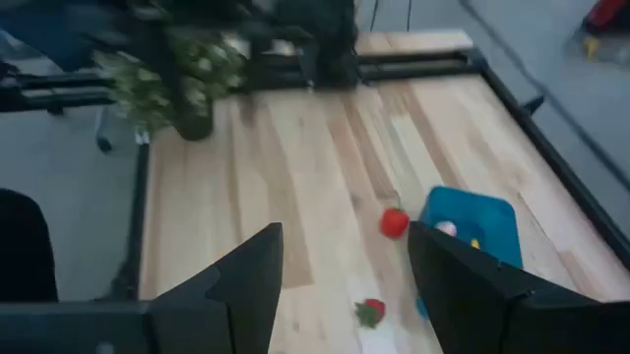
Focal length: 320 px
Judging from the image, how far is the red strawberry at <368, 309> from the leafy green plant at <211, 62>?
39.0 cm

How wide must the gripper open to fit around the red strawberry at <368, 309>?
3.8 cm

Please tell me the depth of the leafy green plant as seen from the camera.
43.6 cm

